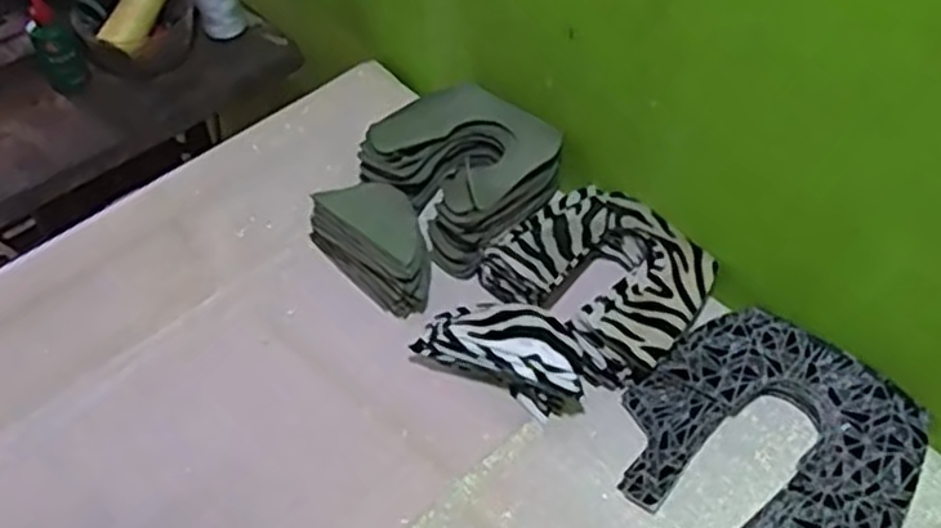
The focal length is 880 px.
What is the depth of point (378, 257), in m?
0.711
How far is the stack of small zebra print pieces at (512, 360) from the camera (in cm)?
67.4
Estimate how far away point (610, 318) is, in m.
0.695
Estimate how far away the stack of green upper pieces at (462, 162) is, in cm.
78.9
